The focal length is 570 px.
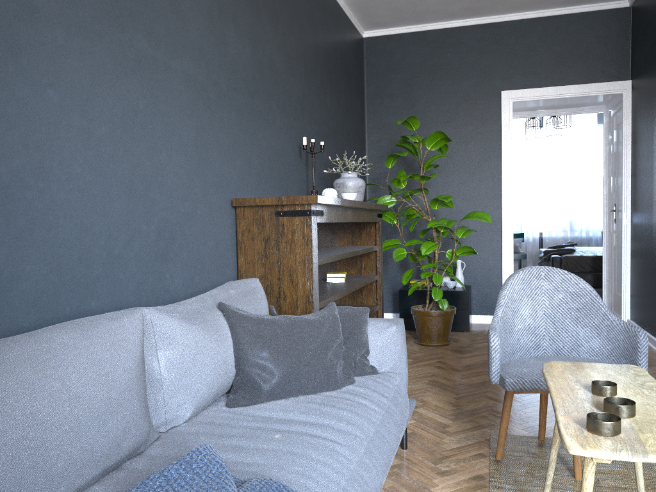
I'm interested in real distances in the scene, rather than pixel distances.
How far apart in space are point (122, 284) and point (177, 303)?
216mm

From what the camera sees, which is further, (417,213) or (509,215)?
(509,215)

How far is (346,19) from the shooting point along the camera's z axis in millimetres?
5201

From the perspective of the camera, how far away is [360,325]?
7.73 ft

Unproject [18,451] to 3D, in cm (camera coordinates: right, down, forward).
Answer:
(-60, 38, 110)

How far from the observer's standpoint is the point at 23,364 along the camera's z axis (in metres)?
1.22

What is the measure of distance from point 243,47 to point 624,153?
12.7ft

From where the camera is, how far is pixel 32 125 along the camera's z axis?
5.41 ft

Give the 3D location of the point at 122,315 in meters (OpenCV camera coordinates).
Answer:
(-0.58, 0.17, 1.60)

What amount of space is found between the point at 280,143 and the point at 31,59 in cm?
202

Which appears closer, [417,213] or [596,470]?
[596,470]

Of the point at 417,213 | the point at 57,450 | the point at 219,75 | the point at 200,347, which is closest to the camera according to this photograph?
the point at 57,450

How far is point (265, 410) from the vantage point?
6.14 ft

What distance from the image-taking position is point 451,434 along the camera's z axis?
2.74 meters

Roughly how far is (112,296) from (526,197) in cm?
889

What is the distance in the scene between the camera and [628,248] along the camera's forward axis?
5.27m

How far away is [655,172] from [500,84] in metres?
1.73

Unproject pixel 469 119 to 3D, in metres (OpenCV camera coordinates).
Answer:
(1.41, -1.34, 5.63)

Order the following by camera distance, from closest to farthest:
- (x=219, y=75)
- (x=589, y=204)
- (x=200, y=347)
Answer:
1. (x=200, y=347)
2. (x=219, y=75)
3. (x=589, y=204)

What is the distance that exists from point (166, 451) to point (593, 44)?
535 centimetres

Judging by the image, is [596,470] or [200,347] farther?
[596,470]

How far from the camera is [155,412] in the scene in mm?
1725

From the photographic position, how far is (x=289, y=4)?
3.74 m
